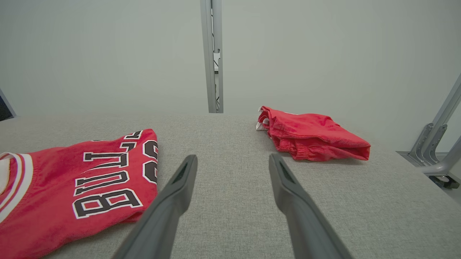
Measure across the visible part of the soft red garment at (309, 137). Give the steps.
Real span ~ 16.5 cm
Edge pixels: (267, 131), (370, 146)
Span in pixels = sqrt((370 - 267)**2 + (146 - 131)**2) = 104 px
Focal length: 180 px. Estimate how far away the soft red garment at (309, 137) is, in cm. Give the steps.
Depth = focal length * real span / span in pixels = 180 * 16.5 / 104 = 28.6 cm
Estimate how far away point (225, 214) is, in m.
0.211
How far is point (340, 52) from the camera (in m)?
0.675
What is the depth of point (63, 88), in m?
0.777
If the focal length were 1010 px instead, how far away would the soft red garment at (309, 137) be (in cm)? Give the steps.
Depth = focal length * real span / span in pixels = 1010 * 16.5 / 104 = 160.2 cm
